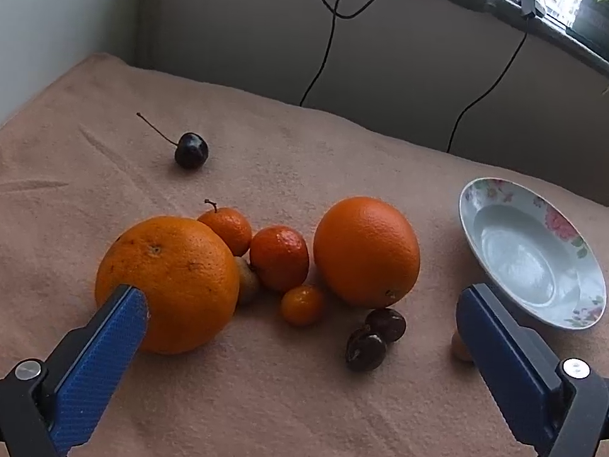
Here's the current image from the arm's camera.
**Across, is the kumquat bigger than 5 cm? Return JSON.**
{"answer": false}

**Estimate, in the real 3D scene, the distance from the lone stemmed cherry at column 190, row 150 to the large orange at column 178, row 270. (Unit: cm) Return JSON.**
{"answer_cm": 14.2}

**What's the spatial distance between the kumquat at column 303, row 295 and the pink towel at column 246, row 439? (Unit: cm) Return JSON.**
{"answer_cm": 8.7}

